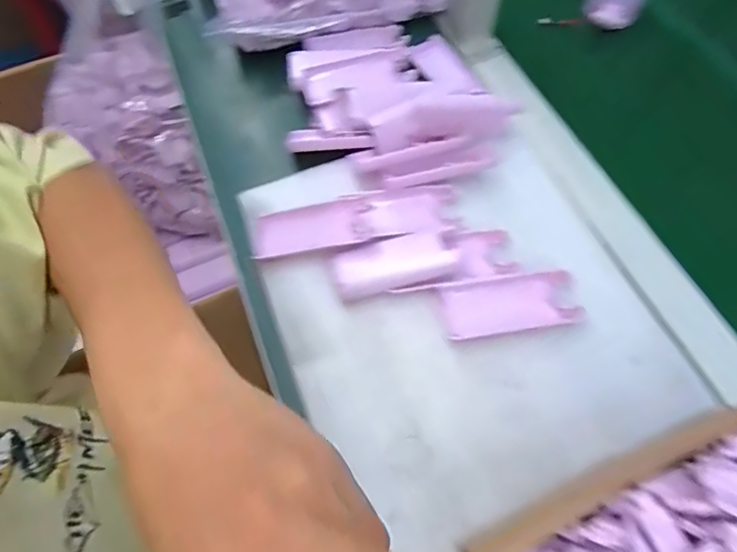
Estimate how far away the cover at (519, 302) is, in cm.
39.4
